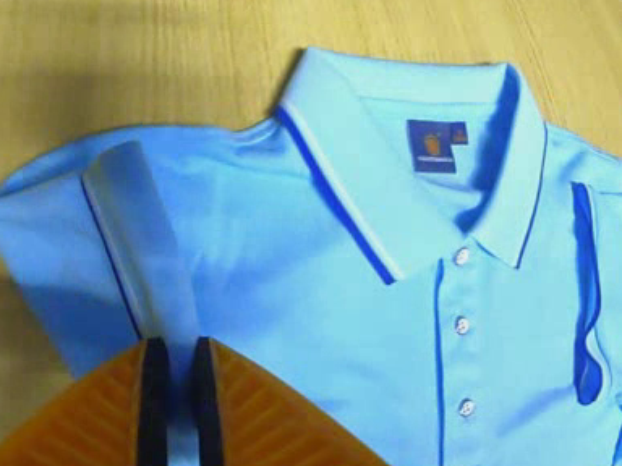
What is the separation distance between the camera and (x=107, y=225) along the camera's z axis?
0.17 meters

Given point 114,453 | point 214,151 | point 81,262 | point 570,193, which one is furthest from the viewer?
point 570,193

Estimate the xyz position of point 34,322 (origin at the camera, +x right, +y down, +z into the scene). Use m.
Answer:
(-0.103, 0.043, 0.178)

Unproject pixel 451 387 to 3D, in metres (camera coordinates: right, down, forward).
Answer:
(0.074, 0.088, 0.246)

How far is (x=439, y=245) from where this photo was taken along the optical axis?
246 millimetres

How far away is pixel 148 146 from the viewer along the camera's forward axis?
200mm

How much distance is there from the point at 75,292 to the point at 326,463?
0.12 meters

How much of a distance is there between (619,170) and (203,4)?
311mm

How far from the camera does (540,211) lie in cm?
29.0

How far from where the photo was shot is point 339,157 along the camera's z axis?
0.23 metres

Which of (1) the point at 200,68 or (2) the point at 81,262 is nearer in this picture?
(2) the point at 81,262

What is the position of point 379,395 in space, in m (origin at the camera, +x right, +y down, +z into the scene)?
(0.035, 0.085, 0.229)

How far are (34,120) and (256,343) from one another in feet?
0.46

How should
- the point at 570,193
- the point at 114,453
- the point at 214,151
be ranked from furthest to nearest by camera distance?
1. the point at 570,193
2. the point at 214,151
3. the point at 114,453

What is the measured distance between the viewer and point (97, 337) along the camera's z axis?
174 mm

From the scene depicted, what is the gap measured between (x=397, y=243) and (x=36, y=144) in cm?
16.6

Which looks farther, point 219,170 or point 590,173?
point 590,173

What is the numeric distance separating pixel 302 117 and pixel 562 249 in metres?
0.19

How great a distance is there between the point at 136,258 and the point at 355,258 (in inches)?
3.94

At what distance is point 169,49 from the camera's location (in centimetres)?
21.9

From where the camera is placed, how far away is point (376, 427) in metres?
0.23

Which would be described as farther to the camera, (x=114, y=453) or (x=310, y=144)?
(x=310, y=144)

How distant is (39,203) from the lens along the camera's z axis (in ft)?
0.57
